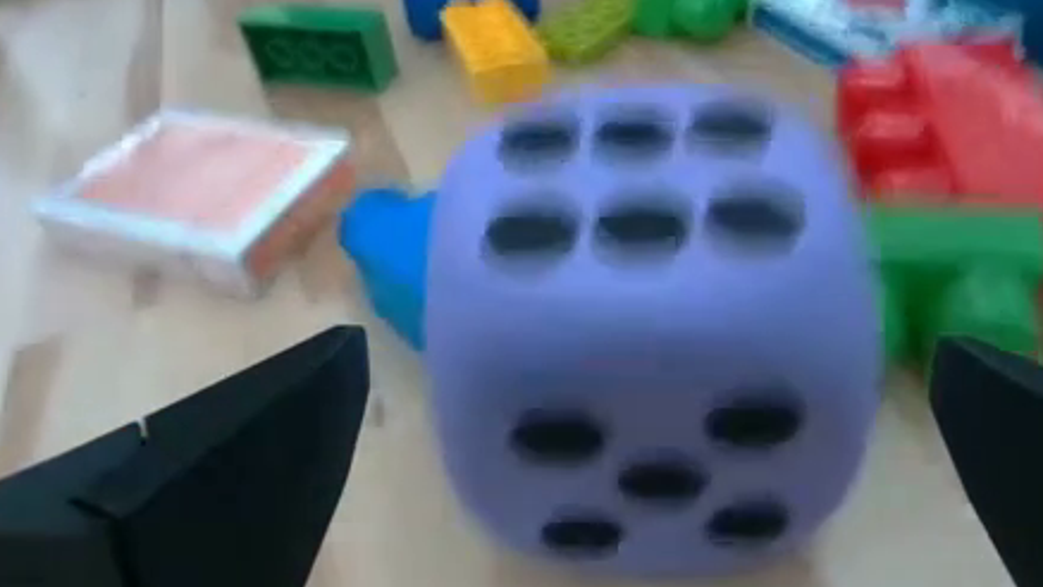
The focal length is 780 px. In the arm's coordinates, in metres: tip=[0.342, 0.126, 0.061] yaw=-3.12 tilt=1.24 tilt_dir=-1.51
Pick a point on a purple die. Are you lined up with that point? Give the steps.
Purple die: at (640, 323)
Where the gripper would land if lowered straight down: (656, 360)
Gap right in the image: about -0.002 m
Gap up in the image: about 0.000 m
Image right, in the arm's axes = (cos(yaw), sin(yaw)) = (cos(-3.12), sin(-3.12)) = (-1.000, -0.022)
Image up, in the arm's axes = (-sin(yaw), cos(yaw)) = (0.022, -1.000)
Move = gap right * image right + gap up * image up = -0.002 * (-1.000, -0.022) + 0.000 * (0.022, -1.000) = (0.002, 0.000) m
New position = tip + move = (0.342, 0.126) + (0.002, 0.000) = (0.344, 0.126) m
Distance to move = sqrt(0.002^2 + 0.000^2) = 0.002 m
Lined up (within 0.02 m)? 0.002 < 0.02, so yes
